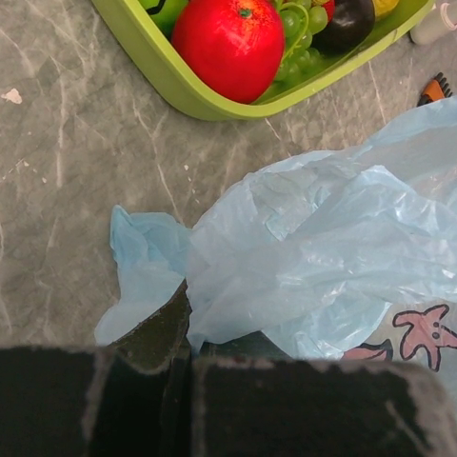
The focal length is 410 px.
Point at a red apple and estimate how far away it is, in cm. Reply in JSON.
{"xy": [228, 40], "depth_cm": 25.7}
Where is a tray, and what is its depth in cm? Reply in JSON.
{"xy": [191, 97], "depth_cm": 29.2}
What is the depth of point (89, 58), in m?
0.32
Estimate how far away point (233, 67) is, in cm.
26.7
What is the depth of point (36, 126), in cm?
29.0
